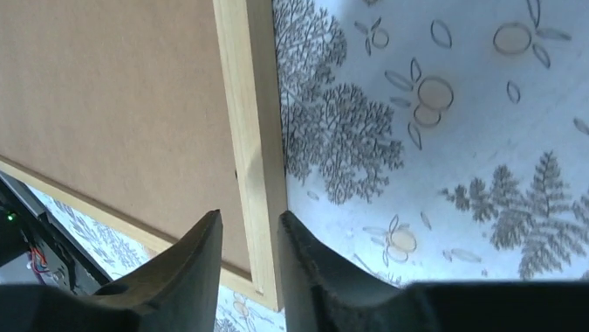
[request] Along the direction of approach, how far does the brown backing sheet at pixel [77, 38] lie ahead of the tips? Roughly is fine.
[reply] approx. 4 inches
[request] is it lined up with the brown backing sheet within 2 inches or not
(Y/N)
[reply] N
